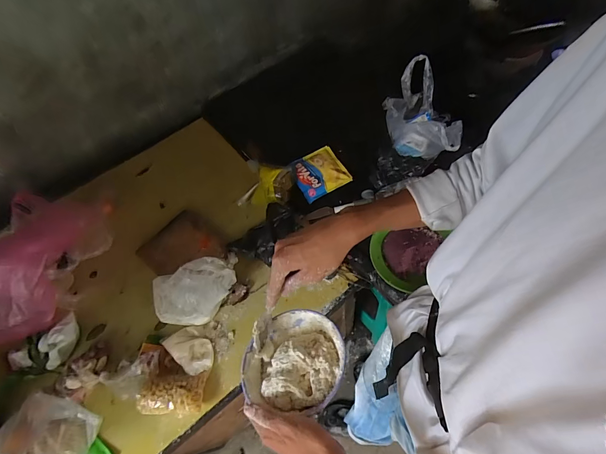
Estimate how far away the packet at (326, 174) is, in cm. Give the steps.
Endpoints: (297, 185), (340, 161)
Real size: about 13.8 cm
Apparent size = sqrt((340 - 297)^2 + (185 - 161)^2) = 49 px
Focal length: about 330 px
Distance = focal length * real size / apparent size = 330 * 13.8 / 49 = 92.9 cm
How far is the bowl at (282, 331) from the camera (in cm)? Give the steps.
Endpoints: (309, 309), (309, 414)
Real size: about 15.0 cm
Apparent size = 414 - 309 = 105 px
Distance = focal length * real size / apparent size = 330 * 15.0 / 105 = 47.1 cm
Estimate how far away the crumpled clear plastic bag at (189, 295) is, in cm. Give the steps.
Endpoints: (152, 282), (236, 281)
Real size: about 19.1 cm
Apparent size = sqrt((236 - 152)^2 + (282 - 281)^2) = 84 px
Distance = focal length * real size / apparent size = 330 * 19.1 / 84 = 75.0 cm
